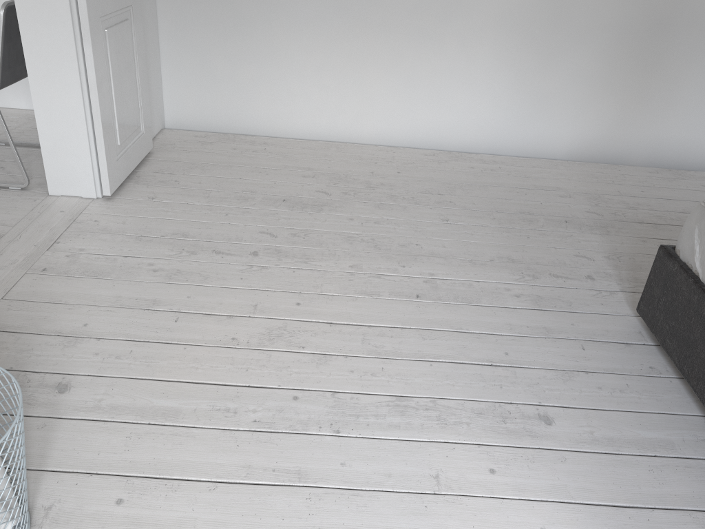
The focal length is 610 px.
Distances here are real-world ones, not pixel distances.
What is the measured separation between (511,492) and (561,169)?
2567 millimetres

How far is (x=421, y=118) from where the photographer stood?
3.75 meters

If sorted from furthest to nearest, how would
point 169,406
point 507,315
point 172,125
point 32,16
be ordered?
point 172,125
point 32,16
point 507,315
point 169,406

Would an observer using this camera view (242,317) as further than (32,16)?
No

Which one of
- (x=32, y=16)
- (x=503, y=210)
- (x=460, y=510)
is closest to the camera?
(x=460, y=510)

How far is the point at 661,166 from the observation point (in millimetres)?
3895

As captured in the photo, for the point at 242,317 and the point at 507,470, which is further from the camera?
the point at 242,317

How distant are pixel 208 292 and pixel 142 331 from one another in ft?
0.99

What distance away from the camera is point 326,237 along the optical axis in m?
2.65

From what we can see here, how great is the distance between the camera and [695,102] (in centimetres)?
369

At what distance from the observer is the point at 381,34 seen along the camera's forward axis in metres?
3.51

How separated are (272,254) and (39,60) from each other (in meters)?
1.24

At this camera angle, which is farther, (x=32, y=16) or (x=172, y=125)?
(x=172, y=125)

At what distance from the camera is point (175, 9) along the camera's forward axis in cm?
345

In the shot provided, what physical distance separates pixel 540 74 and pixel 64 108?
8.50 ft

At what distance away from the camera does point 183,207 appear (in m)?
2.79

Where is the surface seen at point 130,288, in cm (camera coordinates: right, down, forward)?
(-79, 10, 218)

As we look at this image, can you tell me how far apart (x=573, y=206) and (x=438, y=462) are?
6.57 ft

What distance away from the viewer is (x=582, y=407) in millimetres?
1831

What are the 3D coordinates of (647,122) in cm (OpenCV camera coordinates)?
(181, -86, 375)

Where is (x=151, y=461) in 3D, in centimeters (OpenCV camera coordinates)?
(-50, 50, 153)

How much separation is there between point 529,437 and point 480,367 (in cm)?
31

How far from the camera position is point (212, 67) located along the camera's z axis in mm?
3613
